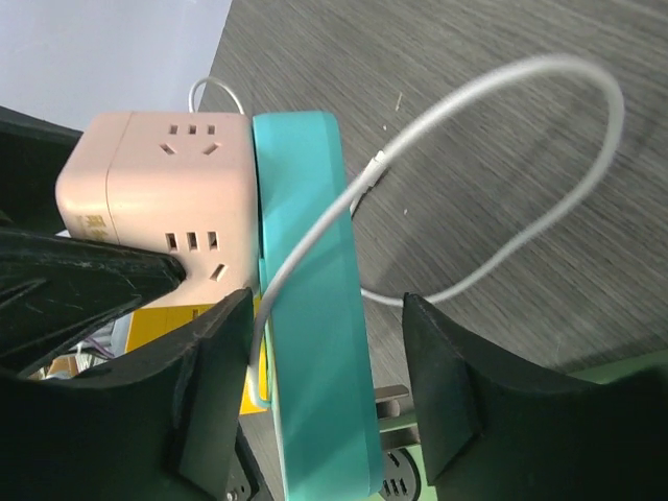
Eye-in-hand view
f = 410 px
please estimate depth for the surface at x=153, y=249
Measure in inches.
5.1 in
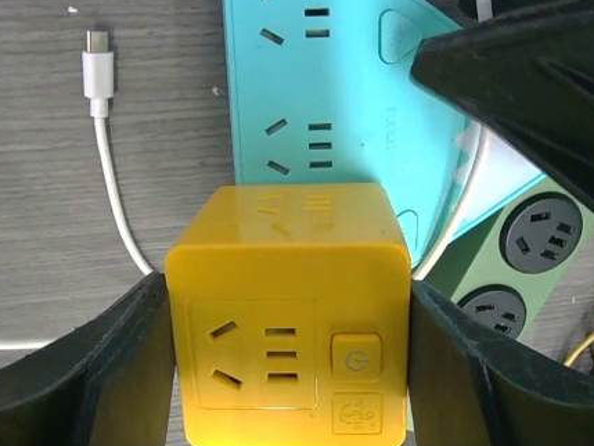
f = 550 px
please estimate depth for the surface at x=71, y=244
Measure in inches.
8.7 in
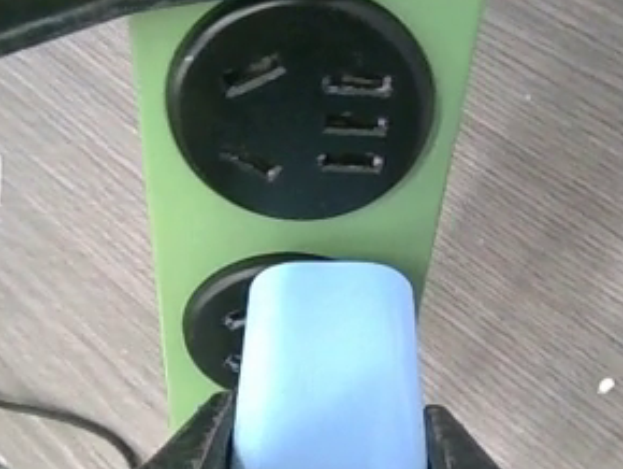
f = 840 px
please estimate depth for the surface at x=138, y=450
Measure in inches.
13.4 in
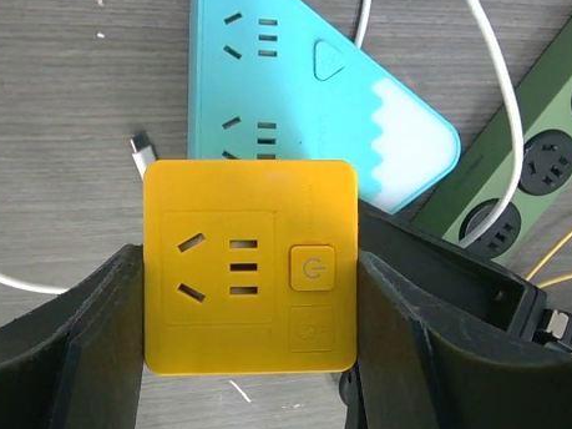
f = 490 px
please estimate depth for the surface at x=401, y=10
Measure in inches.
9.5 in
